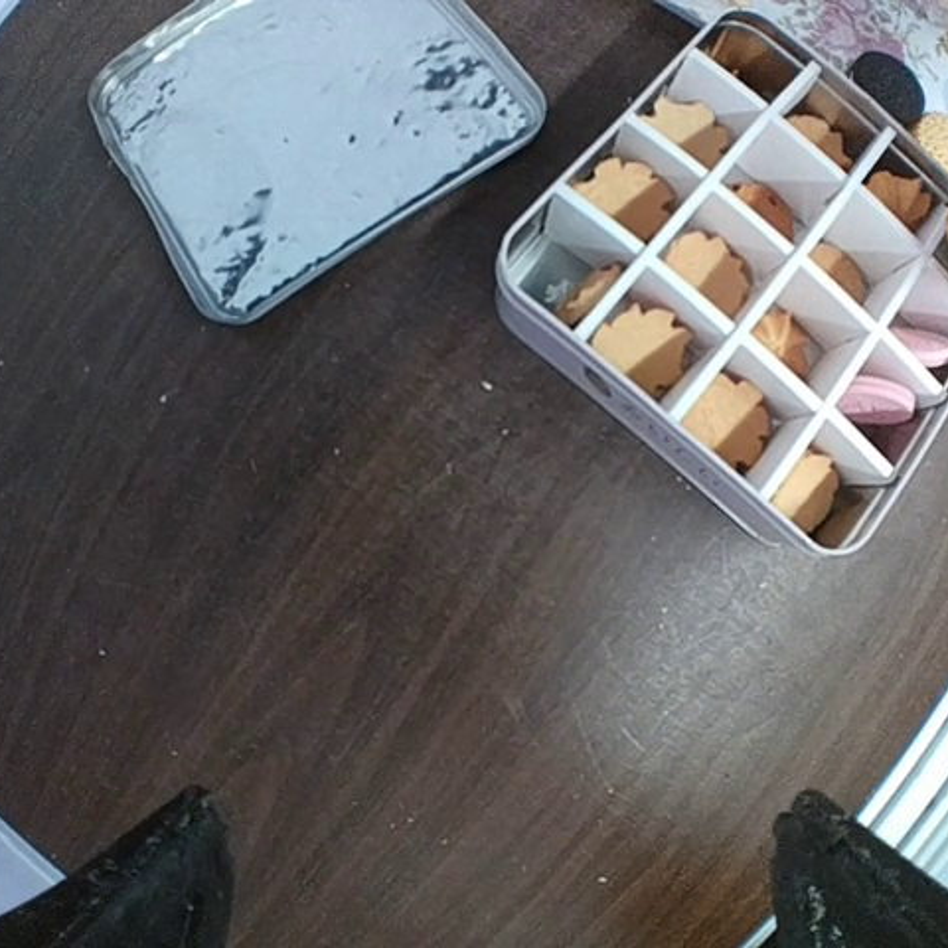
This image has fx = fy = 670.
sideways move to the pink cookie at <937, 350> ... right: 0.188 meters
side shift to align with the golden cookie at <642, 344> ... right: 0.056 meters
wrist-cam vertical offset from the gripper axis to the pink cookie at <937, 350> ... up: 0.044 meters
forward gap from the fingertips along the approach axis to the frosted lid at <277, 129> ... 0.264 meters
